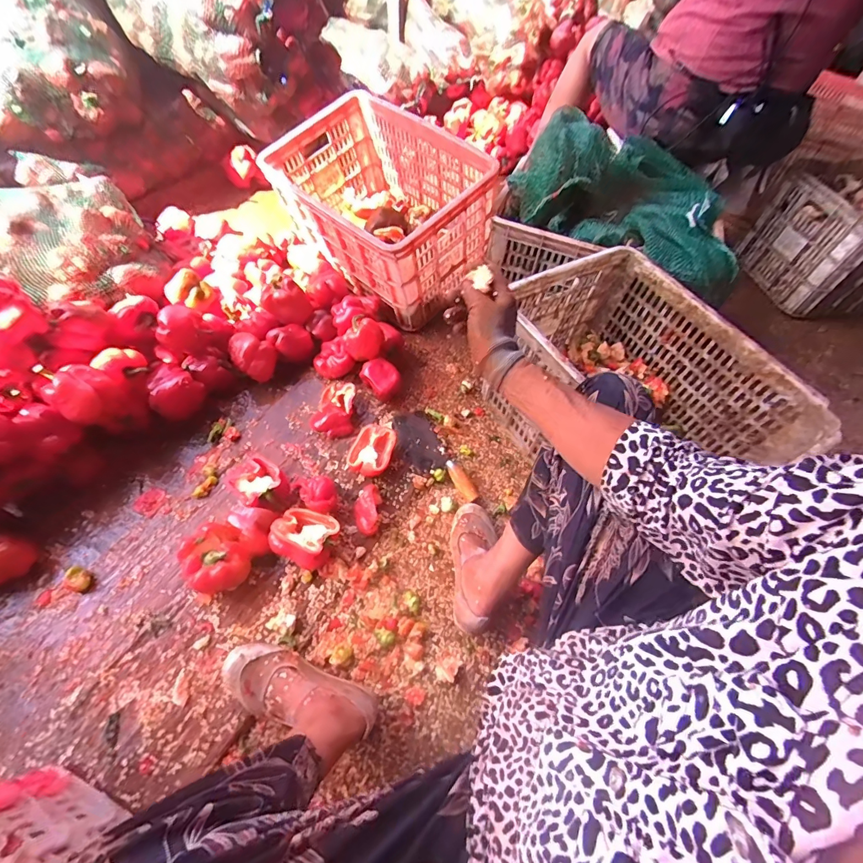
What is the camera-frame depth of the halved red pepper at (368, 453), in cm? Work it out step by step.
Edges: (385, 425), (362, 475)
True size across the view ≈ 11.6 cm
Size in the image = sqrt((385 - 362)^2 + (475 - 425)^2) = 55 px
Focal length ≈ 420 px
Depth = focal length * true size / size in the image = 420 * 11.6 / 55 = 88.6 cm
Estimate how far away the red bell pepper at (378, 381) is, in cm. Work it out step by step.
Edges: (364, 362), (394, 396)
True size across the view ≈ 10.4 cm
Size in the image = sqrt((394 - 364)^2 + (396 - 362)^2) = 45 px
Depth = focal length * true size / size in the image = 420 * 10.4 / 45 = 97.1 cm
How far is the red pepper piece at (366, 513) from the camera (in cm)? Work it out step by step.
Edges: (371, 483), (366, 536)
True size across the view ≈ 10.4 cm
Size in the image = sqrt((371 - 366)^2 + (536 - 483)^2) = 53 px
Depth = focal length * true size / size in the image = 420 * 10.4 / 53 = 82.4 cm
